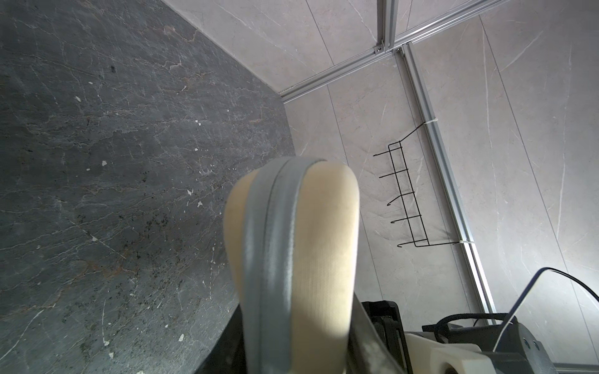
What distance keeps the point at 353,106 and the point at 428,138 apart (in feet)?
0.915

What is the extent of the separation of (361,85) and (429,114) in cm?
25.5

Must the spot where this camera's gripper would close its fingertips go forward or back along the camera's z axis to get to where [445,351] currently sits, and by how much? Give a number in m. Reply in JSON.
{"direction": "forward", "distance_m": 0.039}

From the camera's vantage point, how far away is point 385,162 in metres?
0.758

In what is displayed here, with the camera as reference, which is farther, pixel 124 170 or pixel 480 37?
pixel 480 37

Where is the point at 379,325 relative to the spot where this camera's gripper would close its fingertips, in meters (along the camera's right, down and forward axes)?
(0.070, 0.069, 0.087)

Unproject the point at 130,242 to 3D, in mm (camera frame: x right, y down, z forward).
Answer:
(-194, 69, 242)

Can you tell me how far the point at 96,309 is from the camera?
0.662ft

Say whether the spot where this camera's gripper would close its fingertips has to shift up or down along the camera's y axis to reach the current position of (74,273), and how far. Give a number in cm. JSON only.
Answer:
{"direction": "down", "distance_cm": 3.2}

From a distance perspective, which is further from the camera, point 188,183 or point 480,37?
point 480,37

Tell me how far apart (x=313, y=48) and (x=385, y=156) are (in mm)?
421

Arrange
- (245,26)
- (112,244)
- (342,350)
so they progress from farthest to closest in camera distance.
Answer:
(245,26) → (112,244) → (342,350)

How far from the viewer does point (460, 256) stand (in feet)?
2.194

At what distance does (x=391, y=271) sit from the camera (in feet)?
2.440

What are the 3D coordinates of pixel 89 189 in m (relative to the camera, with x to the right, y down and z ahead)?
(-0.219, 0.010, 0.219)

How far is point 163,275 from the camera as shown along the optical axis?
0.870 ft

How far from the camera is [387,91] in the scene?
0.756 meters

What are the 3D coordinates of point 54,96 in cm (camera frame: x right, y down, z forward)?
(-24.7, -7.8, 21.2)

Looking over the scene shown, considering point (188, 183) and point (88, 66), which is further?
point (188, 183)

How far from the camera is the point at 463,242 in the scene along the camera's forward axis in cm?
64.9

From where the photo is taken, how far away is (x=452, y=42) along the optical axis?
2.237 feet

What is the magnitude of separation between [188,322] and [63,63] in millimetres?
319

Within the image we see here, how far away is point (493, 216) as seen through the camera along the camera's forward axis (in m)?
0.641

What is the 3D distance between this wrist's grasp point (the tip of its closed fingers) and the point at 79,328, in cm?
23.2

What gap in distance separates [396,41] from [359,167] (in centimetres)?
41.8

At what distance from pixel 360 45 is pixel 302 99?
0.279m

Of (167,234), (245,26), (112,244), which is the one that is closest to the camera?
(112,244)
